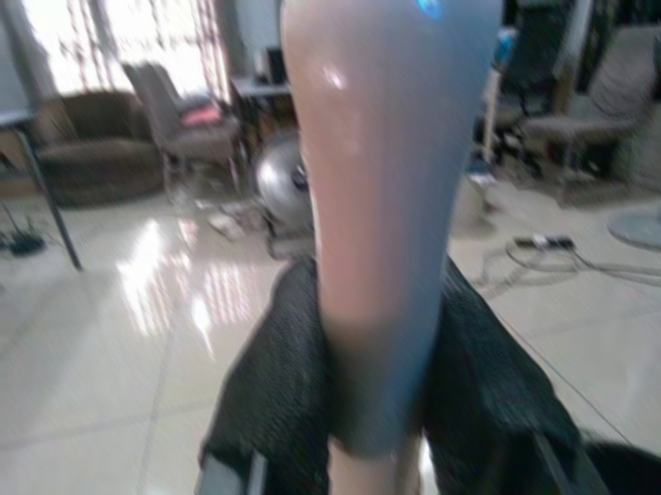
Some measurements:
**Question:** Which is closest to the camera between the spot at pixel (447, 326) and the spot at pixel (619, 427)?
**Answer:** It's the spot at pixel (447, 326).

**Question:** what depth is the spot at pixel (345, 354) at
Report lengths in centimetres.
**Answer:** 6.8 cm.

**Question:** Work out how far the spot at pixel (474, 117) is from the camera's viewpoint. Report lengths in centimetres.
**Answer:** About 7.9 cm.

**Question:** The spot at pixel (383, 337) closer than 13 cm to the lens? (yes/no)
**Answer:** yes

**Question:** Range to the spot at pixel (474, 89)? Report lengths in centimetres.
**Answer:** That's 7.6 cm.

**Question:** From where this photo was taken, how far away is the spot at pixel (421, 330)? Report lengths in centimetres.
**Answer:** Roughly 6.7 cm.

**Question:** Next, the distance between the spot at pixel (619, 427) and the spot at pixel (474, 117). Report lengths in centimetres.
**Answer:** Best guess: 111.3 cm.

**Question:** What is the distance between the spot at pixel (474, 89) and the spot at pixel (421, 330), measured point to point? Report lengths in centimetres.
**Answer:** About 4.5 cm.

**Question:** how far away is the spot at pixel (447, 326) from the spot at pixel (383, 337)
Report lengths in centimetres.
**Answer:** Straight line: 1.5 cm.

